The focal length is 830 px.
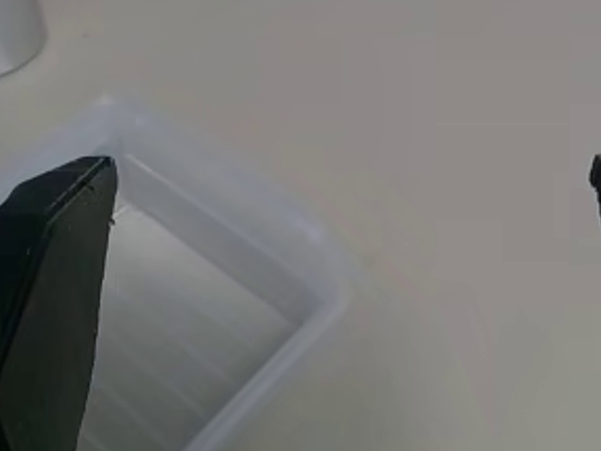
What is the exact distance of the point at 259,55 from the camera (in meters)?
0.367

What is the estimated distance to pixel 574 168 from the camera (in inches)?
12.53

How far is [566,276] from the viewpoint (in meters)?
0.286

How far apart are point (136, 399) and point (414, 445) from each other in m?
0.087

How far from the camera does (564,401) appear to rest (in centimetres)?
25.6

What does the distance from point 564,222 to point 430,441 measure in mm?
101

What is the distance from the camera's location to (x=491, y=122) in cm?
33.5

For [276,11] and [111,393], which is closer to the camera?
[111,393]

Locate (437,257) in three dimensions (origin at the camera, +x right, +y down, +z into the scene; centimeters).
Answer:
(4.8, 1.1, 29.3)

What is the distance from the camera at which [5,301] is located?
8.5cm

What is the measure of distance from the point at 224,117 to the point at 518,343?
0.150 metres

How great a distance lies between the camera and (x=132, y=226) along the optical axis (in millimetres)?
308

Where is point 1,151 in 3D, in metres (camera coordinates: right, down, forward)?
(-0.124, -0.031, 0.333)

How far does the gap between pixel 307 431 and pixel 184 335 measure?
0.176 ft

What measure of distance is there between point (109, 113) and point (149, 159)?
0.039 metres

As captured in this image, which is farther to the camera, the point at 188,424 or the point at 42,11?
the point at 42,11

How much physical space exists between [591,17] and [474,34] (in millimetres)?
58

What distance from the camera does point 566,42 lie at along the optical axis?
366 millimetres

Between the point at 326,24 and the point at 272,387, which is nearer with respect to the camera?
the point at 272,387

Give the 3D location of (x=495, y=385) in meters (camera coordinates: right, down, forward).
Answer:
(0.060, 0.049, 0.261)

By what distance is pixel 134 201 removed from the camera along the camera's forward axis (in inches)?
12.37
